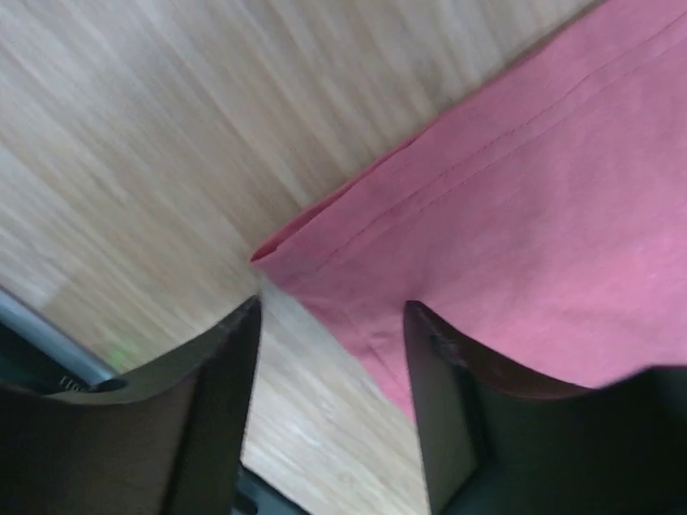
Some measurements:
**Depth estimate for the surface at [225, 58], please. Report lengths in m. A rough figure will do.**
It's 0.11 m away.

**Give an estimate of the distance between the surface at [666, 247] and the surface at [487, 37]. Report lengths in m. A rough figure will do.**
It's about 0.10 m.

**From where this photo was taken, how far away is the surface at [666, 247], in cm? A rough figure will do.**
Close to 15 cm.

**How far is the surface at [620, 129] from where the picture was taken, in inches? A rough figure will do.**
It's about 5 in away.

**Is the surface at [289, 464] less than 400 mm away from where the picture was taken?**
yes

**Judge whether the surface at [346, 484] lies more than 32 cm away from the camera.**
no

